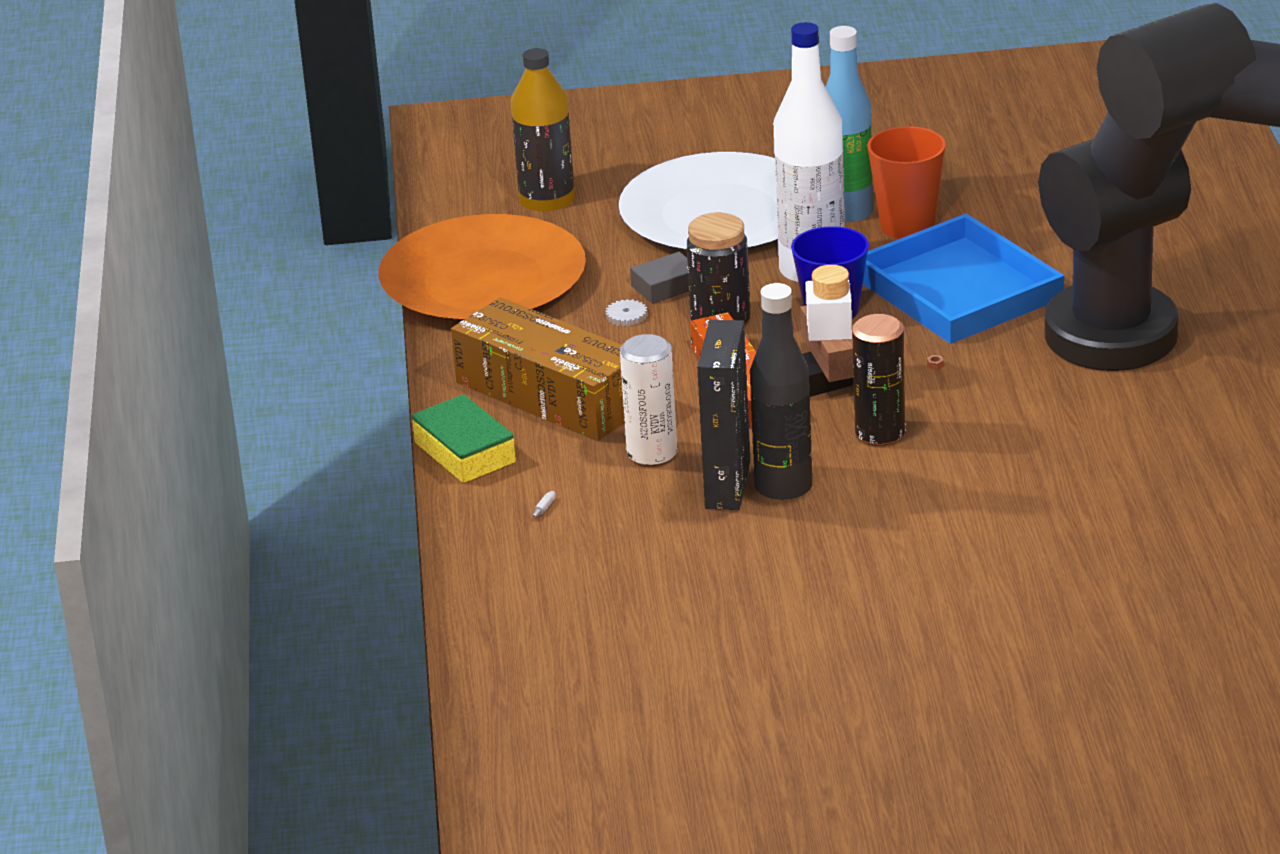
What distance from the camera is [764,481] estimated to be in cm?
351.0

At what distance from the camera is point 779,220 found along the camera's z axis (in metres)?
3.861

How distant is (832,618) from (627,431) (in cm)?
35.7

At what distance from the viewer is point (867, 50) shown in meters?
5.737

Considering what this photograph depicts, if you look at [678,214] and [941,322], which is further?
[678,214]

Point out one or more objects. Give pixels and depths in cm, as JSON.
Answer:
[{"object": "gear", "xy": [626, 313], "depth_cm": 382.7}, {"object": "jar", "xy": [718, 267], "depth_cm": 374.4}]

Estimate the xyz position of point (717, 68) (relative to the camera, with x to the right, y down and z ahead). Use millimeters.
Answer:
(129, -598, 5712)

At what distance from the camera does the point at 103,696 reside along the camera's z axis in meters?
2.744

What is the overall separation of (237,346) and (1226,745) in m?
2.253

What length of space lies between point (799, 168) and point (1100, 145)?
0.382 meters

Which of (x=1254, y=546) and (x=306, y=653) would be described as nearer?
(x=1254, y=546)

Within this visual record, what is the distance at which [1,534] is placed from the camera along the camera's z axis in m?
4.661

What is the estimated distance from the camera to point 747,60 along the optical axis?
5730 millimetres

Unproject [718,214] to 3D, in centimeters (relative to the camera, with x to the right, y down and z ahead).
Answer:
(8.6, -23.4, 377.3)

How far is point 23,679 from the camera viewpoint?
4.379 m

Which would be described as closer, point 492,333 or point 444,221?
point 492,333

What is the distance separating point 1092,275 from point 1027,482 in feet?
0.909

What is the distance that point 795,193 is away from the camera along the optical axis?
3818mm
